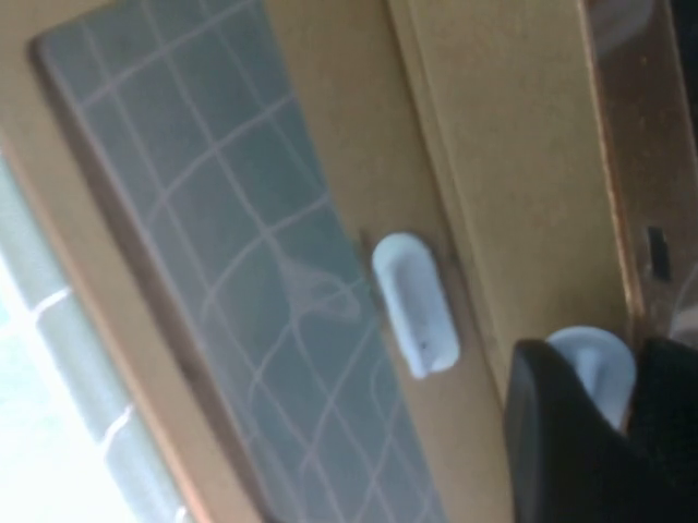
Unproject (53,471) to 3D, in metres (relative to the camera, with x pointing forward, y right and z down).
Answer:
(0.202, -0.087, 0.062)

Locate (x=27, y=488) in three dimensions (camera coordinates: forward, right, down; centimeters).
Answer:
(19.6, -9.2, 6.5)

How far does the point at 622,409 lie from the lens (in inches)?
4.43

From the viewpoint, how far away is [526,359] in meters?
0.112

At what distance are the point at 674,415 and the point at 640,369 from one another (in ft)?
0.040

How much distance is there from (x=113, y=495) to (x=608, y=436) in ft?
0.577

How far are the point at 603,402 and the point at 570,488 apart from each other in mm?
48

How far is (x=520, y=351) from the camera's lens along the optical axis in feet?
0.375

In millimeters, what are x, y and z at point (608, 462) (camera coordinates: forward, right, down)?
(75, 30, 22)

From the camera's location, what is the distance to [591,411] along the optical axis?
0.290 ft

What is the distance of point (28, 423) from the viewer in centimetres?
19.7

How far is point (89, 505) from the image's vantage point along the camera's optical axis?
20.9 centimetres

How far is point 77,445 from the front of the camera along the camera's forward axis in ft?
0.672

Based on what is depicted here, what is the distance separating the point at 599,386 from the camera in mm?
112

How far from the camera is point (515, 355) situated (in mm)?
116
